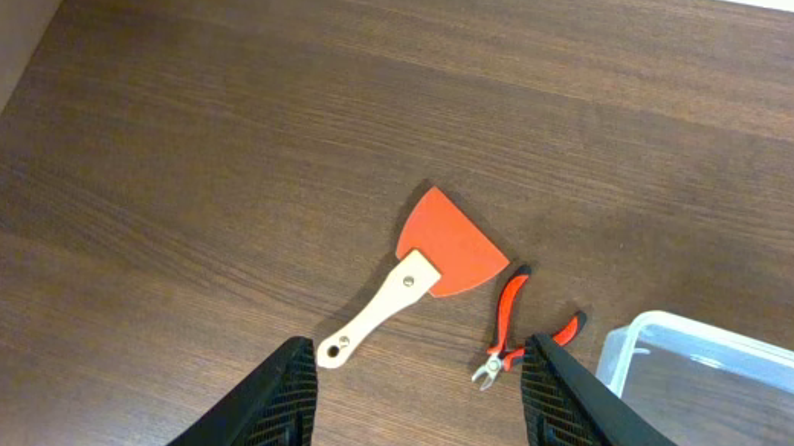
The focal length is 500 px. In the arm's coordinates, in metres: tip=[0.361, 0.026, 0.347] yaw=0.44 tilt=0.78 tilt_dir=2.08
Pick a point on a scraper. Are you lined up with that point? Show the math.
Scraper: at (449, 258)
Where the gripper would land if it went straight down: (449, 353)
Offset right in the image: about 0.000 m
Offset up in the image: about 0.082 m
Image right, in the arm's axes = (cos(yaw), sin(yaw)) = (cos(0.44), sin(0.44)) = (0.905, 0.426)
Image up, in the arm's axes = (-sin(yaw), cos(yaw)) = (-0.426, 0.905)
Move = offset right * image right + offset up * image up = 0.000 * (0.905, 0.426) + 0.082 * (-0.426, 0.905) = (-0.035, 0.074) m
Target = tip + move = (0.361, 0.026) + (-0.035, 0.074) = (0.326, 0.100) m
Length of the move = sqrt((-0.035)^2 + 0.074^2) = 0.082 m
Lined up (within 0.02 m)? 0.082 >= 0.02, so no
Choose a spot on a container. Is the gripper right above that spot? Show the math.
Container: at (735, 396)
Where the gripper would land if it went straight down: (449, 353)
Offset right in the image: about 0.239 m
Offset up in the image: about -0.033 m
Image right, in the arm's axes = (cos(yaw), sin(yaw)) = (cos(0.44), sin(0.44)) = (0.905, 0.426)
Image up, in the arm's axes = (-sin(yaw), cos(yaw)) = (-0.426, 0.905)
Move = offset right * image right + offset up * image up = 0.239 * (0.905, 0.426) + (-0.033) * (-0.426, 0.905) = (0.230, 0.072) m
Target = tip + move = (0.361, 0.026) + (0.230, 0.072) = (0.591, 0.098) m
Length of the move = sqrt(0.230^2 + 0.072^2) = 0.241 m
Lined up (within 0.02 m)? 0.241 >= 0.02, so no
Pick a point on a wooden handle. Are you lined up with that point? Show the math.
Wooden handle: at (413, 277)
Where the gripper would land if it went straight down: (449, 353)
Offset right in the image: about -0.032 m
Offset up in the image: about 0.065 m
Image right, in the arm's axes = (cos(yaw), sin(yaw)) = (cos(0.44), sin(0.44)) = (0.905, 0.426)
Image up, in the arm's axes = (-sin(yaw), cos(yaw)) = (-0.426, 0.905)
Move = offset right * image right + offset up * image up = -0.032 * (0.905, 0.426) + 0.065 * (-0.426, 0.905) = (-0.057, 0.045) m
Target = tip + move = (0.361, 0.026) + (-0.057, 0.045) = (0.304, 0.071) m
Length of the move = sqrt((-0.057)^2 + 0.045^2) = 0.073 m
Lined up (within 0.02 m)? 0.073 >= 0.02, so no
